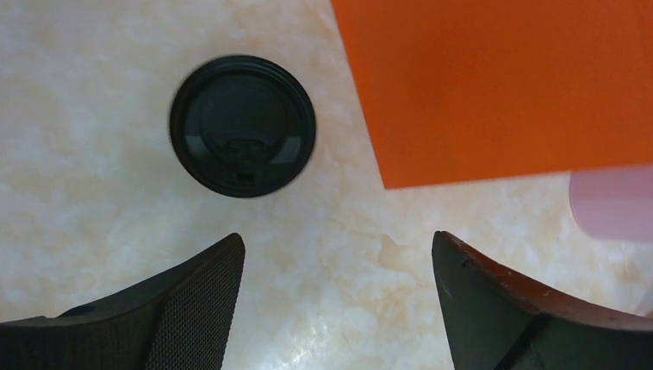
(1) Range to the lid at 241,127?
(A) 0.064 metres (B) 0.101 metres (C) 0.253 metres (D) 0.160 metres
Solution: (C)
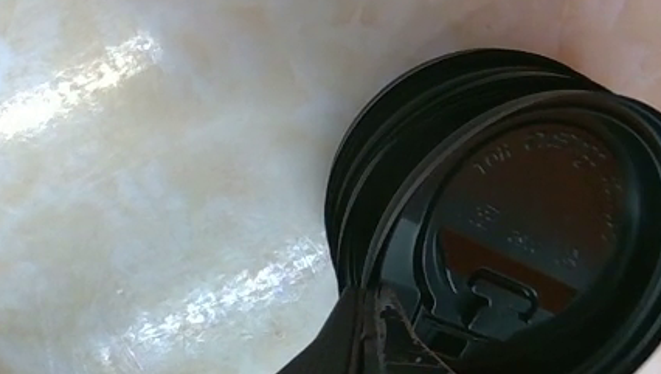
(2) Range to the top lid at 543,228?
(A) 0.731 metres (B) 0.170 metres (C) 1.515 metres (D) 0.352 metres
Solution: (B)
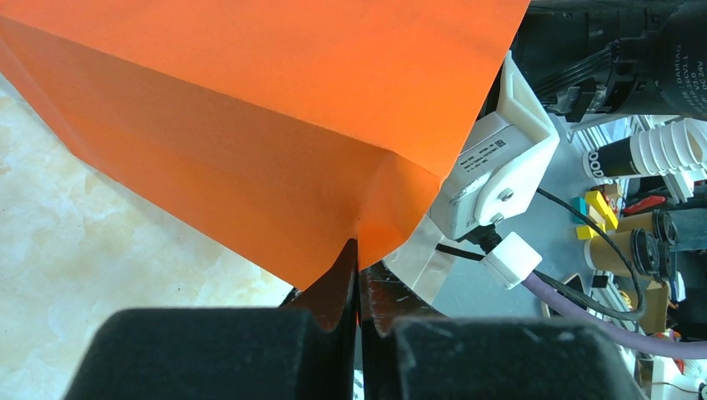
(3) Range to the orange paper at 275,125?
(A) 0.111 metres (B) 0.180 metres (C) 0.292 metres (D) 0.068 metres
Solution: (A)
